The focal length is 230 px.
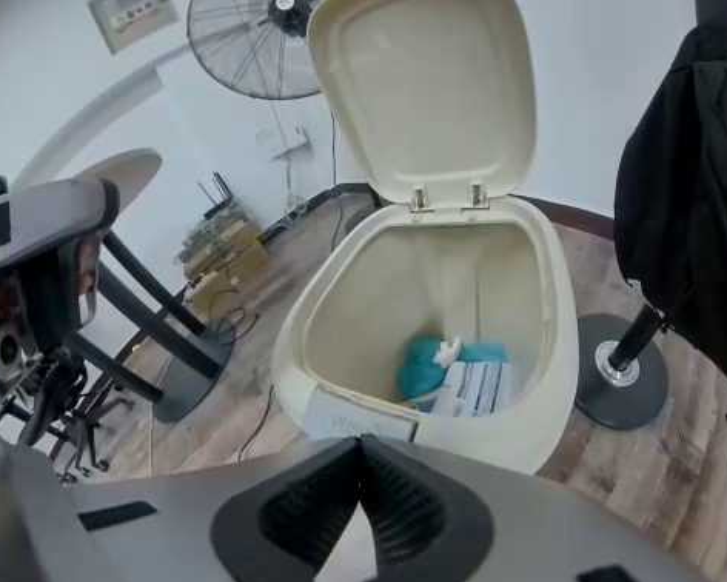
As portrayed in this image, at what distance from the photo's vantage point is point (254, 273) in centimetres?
138.4

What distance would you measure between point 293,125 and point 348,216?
0.83 m

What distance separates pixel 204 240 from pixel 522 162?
1.63m

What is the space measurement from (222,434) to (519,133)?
957mm

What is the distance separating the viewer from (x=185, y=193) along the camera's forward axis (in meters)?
1.35

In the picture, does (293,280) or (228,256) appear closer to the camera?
(293,280)

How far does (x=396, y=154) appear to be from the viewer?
24.8cm

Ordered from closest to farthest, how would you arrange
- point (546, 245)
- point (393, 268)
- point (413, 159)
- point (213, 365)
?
1. point (546, 245)
2. point (413, 159)
3. point (393, 268)
4. point (213, 365)

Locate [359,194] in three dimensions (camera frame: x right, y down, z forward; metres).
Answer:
(-0.027, -0.734, 1.745)

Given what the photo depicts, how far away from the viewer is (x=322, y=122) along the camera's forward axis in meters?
1.52

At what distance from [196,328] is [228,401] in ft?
1.97

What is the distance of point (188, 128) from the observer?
3.969ft

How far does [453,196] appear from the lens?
251mm

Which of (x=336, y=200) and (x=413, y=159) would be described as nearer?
(x=413, y=159)

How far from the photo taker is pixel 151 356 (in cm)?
119.3

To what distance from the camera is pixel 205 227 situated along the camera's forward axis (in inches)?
51.59

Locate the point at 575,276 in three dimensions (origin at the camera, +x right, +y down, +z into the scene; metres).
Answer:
(0.651, -0.064, 0.587)

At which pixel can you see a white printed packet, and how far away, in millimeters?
[482, 382], 362 millimeters
